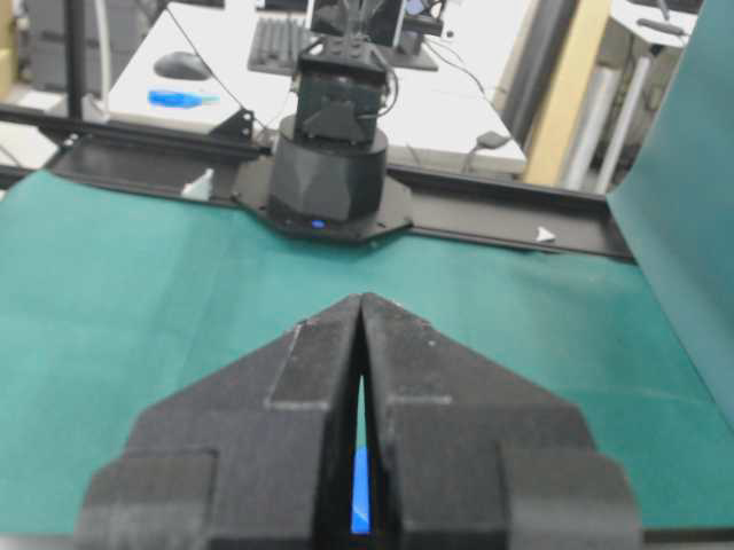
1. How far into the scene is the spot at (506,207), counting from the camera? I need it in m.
Approximately 1.00 metres.
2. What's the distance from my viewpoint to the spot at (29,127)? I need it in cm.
Approximately 105 centimetres.
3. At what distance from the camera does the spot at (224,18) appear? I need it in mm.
Approximately 1695 millimetres.
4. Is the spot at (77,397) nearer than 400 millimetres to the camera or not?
No.
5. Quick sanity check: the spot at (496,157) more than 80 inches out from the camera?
No.
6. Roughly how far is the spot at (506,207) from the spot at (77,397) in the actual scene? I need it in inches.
Approximately 25 inches.
